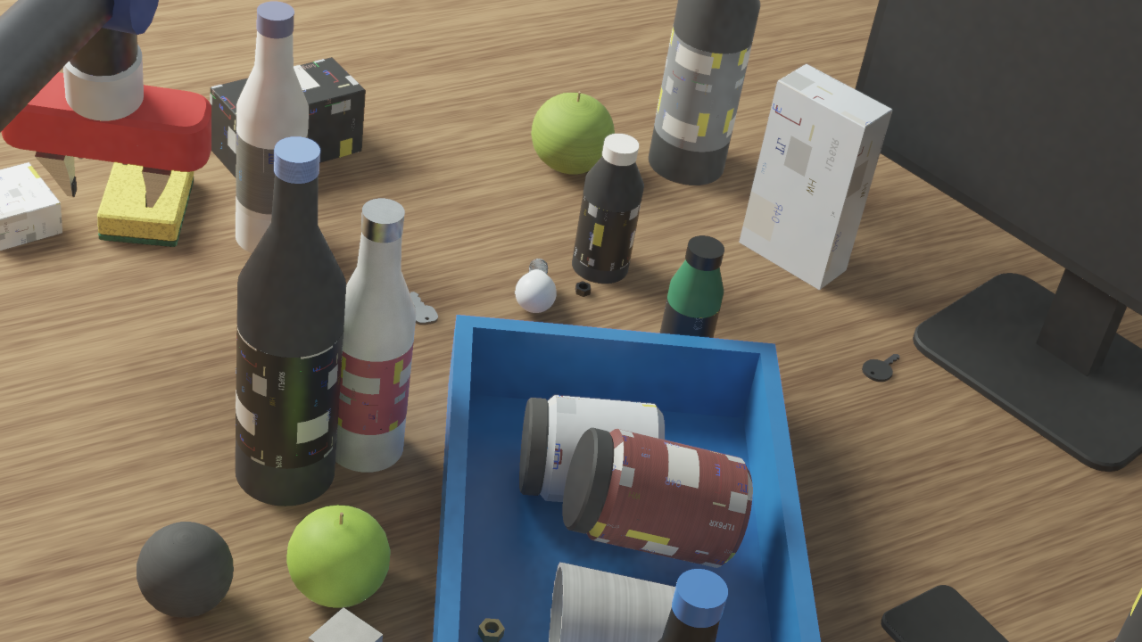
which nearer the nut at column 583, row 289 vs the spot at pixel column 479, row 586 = spot at pixel column 479, row 586
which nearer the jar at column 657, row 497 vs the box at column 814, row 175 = jar
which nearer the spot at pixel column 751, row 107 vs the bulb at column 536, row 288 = bulb at column 536, row 288
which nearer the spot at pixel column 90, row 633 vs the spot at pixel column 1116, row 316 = spot at pixel column 90, row 633
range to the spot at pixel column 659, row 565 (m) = 1.35
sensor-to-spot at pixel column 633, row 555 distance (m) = 1.35
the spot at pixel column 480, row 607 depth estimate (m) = 1.29
